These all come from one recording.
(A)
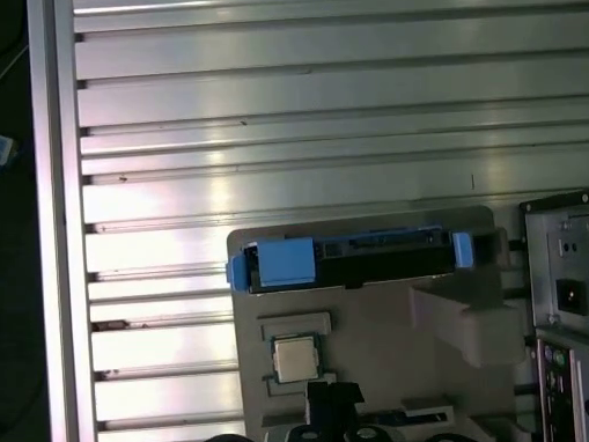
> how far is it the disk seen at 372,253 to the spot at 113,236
24.1 centimetres
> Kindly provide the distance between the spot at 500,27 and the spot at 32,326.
They're about 123.8 centimetres apart.
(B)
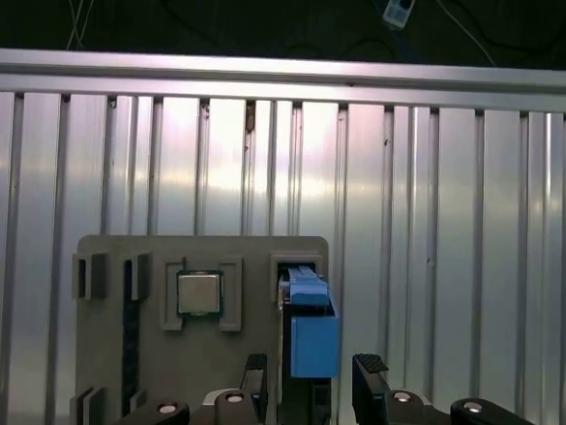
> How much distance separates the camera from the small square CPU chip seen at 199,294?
30.2 centimetres or so.
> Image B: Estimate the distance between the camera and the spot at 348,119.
Roughly 33.3 centimetres from the viewpoint.
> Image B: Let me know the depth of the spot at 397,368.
It's about 32.0 centimetres away.
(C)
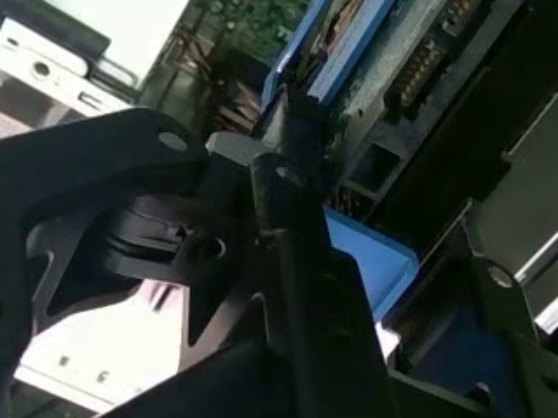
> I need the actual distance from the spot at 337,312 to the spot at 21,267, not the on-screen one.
Around 3.8 centimetres.
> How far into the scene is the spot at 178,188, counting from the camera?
About 11.3 centimetres.
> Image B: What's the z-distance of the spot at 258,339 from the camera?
Its depth is about 31.1 centimetres.
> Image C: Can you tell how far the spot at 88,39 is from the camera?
The spot at 88,39 sits about 33.9 centimetres away.
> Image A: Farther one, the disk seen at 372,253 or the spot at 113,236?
I think the spot at 113,236.
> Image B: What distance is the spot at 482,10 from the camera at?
Close to 119.2 centimetres.
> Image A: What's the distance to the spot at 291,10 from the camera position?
38.7 centimetres from the camera.
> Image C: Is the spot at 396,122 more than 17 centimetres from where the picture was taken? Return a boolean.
False
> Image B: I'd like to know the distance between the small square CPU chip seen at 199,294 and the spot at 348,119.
About 19.3 centimetres.
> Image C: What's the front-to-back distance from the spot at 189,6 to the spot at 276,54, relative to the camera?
The spot at 276,54 is farther by 14.7 centimetres.
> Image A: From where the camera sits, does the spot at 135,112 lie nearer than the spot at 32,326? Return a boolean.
True
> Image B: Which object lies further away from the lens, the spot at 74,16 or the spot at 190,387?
The spot at 74,16 sits farther back.
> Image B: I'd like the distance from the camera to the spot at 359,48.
I'd say 117.9 centimetres.
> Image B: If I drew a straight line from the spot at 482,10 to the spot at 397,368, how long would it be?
My estimate is 127.2 centimetres.
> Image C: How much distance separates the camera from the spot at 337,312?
It's roughly 8.9 centimetres from the lens.
